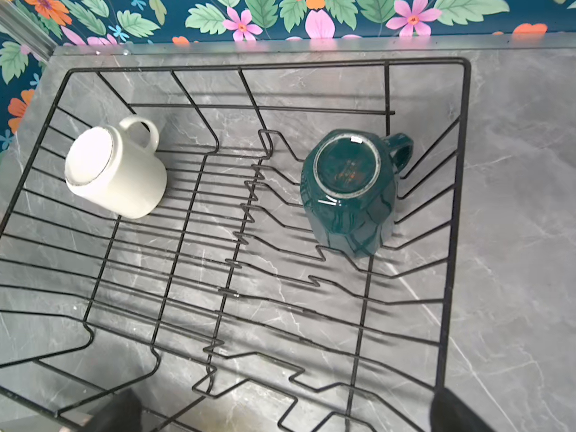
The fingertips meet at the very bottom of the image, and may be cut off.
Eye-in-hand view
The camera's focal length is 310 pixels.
Current distance from fingertips to the dish rack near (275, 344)? Roughly is fine.
Approximately 10 in.
left or right for the white mug near (114, 172)
Left.
